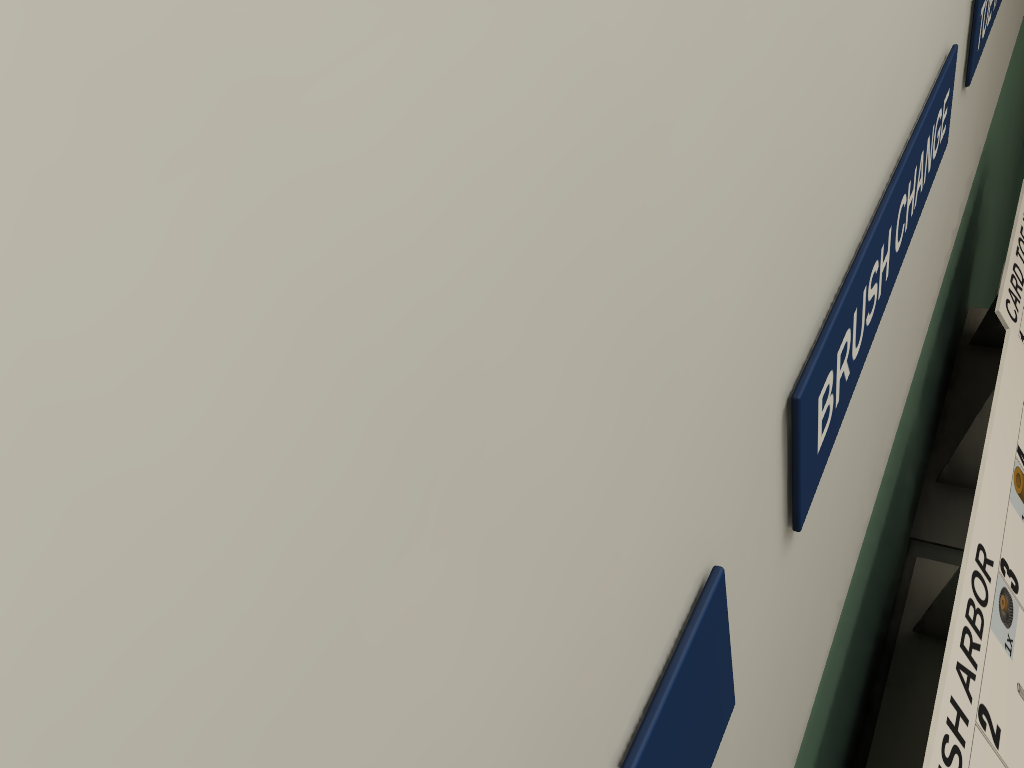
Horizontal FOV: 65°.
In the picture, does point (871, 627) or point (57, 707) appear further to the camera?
point (871, 627)

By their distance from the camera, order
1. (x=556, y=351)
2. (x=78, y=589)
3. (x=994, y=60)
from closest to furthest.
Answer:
(x=78, y=589) < (x=556, y=351) < (x=994, y=60)

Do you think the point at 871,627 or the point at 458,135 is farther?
the point at 871,627

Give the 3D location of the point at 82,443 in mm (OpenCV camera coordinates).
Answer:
(-32, 4, 60)

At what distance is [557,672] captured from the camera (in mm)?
138

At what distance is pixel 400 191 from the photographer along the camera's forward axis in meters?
0.085

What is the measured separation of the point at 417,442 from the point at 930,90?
0.440 metres

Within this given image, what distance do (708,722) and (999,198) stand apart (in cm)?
150.8

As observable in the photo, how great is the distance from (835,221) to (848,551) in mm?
225

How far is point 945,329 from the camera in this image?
792mm

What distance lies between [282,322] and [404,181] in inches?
0.85

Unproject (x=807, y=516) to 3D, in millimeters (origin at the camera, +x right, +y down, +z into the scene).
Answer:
(115, 52, 315)

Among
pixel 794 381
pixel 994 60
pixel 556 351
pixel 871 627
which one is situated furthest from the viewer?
pixel 994 60

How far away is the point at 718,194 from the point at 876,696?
2.059ft

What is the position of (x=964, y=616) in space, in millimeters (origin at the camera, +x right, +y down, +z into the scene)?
(234, 120, 418)

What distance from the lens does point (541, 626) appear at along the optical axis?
130mm

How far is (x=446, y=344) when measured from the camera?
0.097 metres

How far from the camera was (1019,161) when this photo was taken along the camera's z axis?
2174mm

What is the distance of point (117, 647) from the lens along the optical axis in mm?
65

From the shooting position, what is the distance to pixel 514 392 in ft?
0.366

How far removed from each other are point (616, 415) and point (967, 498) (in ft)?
2.607

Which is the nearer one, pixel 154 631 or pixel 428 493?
pixel 154 631

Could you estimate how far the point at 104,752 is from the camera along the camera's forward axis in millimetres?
65
